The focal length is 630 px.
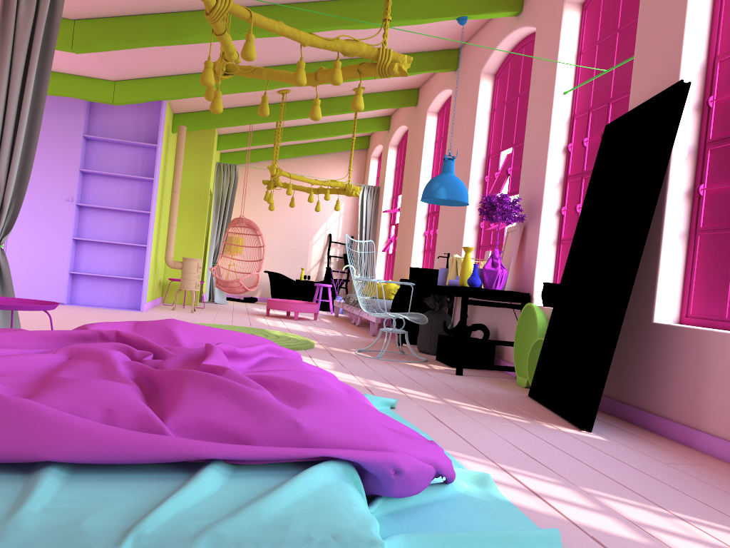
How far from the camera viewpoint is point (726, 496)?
280 cm

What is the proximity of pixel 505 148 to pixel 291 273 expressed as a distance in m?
8.07

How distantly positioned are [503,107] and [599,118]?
2.28 metres

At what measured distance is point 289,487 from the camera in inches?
63.6

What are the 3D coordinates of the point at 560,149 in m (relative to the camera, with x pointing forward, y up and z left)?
(5.97, 1.24, -1.85)

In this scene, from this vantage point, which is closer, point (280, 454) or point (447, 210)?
point (280, 454)

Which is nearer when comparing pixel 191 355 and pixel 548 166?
pixel 191 355

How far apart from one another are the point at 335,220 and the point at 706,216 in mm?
11164

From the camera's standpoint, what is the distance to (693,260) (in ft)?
13.8

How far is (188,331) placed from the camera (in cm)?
302

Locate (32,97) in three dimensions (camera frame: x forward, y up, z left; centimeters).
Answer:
(443, 129, 233)

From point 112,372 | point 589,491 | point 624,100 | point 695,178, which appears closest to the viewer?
point 112,372

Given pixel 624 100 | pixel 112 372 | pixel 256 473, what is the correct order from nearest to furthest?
pixel 256 473 → pixel 112 372 → pixel 624 100

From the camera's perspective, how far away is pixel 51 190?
8554 millimetres

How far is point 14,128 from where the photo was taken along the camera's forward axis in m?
4.43

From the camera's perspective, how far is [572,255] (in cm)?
494

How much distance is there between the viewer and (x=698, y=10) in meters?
4.22

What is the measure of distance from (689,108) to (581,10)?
7.38ft

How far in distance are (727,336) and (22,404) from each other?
3.52m

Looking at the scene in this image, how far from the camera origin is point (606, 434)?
3869 mm

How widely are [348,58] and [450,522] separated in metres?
7.43

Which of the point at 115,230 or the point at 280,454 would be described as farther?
the point at 115,230

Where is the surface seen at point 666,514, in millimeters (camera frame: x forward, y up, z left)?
(2476, -911, -1182)
